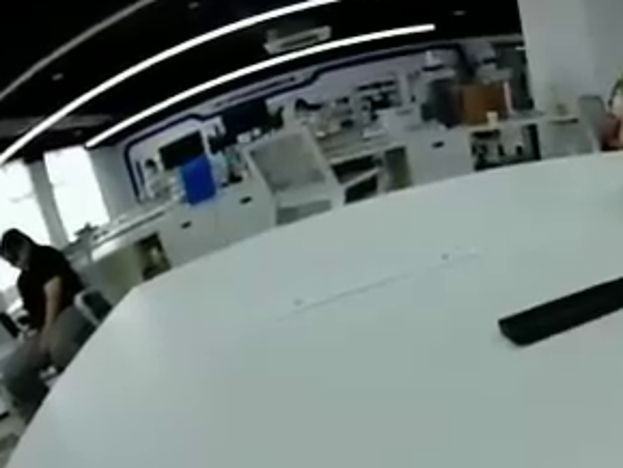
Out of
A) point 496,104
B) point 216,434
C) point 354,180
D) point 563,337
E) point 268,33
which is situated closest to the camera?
point 563,337

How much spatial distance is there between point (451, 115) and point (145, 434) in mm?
3029

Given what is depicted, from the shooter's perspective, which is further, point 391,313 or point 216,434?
point 391,313

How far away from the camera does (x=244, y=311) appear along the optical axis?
0.647 metres

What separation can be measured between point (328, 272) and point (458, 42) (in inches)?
223.06

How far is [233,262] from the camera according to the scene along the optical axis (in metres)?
0.975

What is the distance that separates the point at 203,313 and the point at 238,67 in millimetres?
5645

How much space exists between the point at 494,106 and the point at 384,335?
2888 millimetres

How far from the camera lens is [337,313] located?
1.722ft

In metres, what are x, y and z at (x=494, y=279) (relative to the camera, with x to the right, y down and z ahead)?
(0.204, 0.048, 0.479)

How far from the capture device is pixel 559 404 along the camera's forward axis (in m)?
0.256

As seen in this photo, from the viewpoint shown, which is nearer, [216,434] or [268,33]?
[216,434]

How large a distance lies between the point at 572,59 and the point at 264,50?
13.067ft

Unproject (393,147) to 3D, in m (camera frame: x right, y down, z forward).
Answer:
(0.448, -0.512, 2.638)

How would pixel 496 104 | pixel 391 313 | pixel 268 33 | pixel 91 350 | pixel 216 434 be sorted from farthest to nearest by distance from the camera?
pixel 268 33, pixel 496 104, pixel 91 350, pixel 391 313, pixel 216 434

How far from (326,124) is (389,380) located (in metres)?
4.744

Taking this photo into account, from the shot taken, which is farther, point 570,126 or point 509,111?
point 509,111

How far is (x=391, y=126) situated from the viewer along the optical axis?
3.338 m

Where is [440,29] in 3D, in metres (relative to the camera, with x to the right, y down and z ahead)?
(1.399, -2.755, 5.421)

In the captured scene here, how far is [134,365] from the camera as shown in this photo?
62.5 centimetres

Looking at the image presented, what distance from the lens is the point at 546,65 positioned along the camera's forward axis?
296.4 centimetres

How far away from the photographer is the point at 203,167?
328.7 centimetres

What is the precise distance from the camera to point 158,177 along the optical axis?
5.190 m
